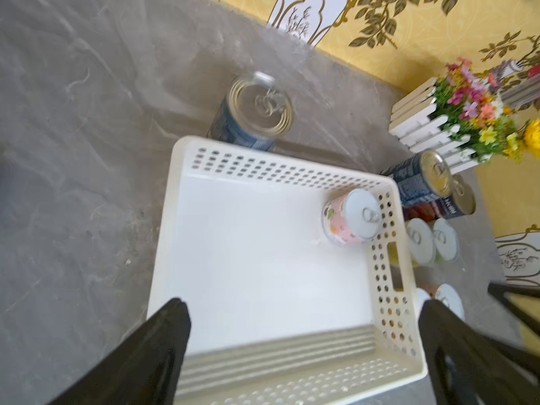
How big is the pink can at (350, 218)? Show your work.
True size ≈ 9.4 cm
Opposite edges: (323, 226), (379, 210)
Size in pixels = √((379 - 323)² + (226 - 210)²) = 58 px
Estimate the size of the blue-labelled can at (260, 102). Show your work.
True size ≈ 9.2 cm
Opposite edges: (241, 145), (272, 77)
Size in pixels = √((272 - 241)² + (145 - 77)²) = 75 px
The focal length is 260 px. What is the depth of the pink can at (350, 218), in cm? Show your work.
Distance = focal length · true size / size in pixels = 260 · 9.4 / 58 = 42.1 cm
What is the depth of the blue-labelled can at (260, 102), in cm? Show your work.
Distance = focal length · true size / size in pixels = 260 · 9.2 / 75 = 31.9 cm
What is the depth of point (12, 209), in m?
0.251
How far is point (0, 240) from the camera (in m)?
0.241
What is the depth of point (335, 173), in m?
0.378
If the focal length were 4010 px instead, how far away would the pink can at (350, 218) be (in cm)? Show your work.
Distance = focal length · true size / size in pixels = 4010 · 9.4 / 58 = 649.9 cm
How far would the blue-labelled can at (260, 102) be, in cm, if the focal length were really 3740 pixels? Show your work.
Distance = focal length · true size / size in pixels = 3740 · 9.2 / 75 = 458.8 cm
